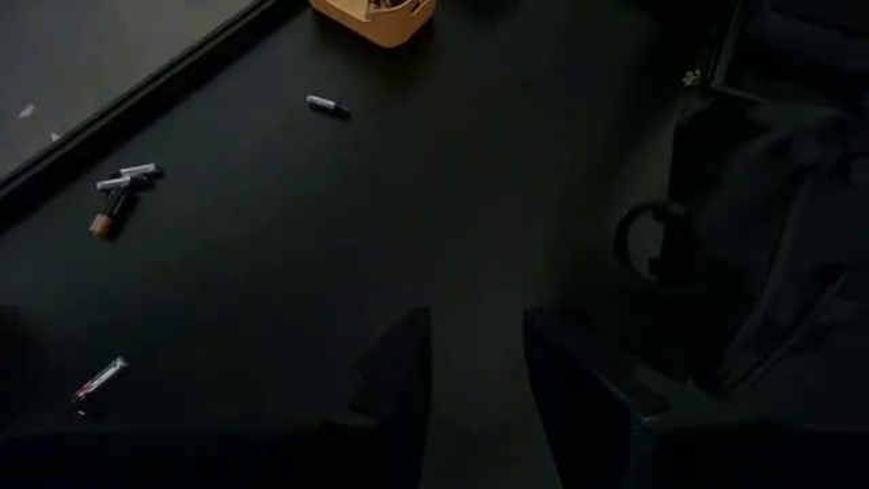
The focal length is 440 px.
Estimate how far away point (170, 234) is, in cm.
40.3
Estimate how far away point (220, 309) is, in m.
0.376
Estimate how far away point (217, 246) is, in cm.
39.8
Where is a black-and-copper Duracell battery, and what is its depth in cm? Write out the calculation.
Location: (118, 196)
Opposite edges: (97, 236), (124, 186)
Span in the image = sqrt((124 - 97)^2 + (236 - 186)^2) = 57 px
Actual span ≈ 5.2 cm
Depth = focal length * actual span / span in the image = 440 * 5.2 / 57 = 40.1 cm
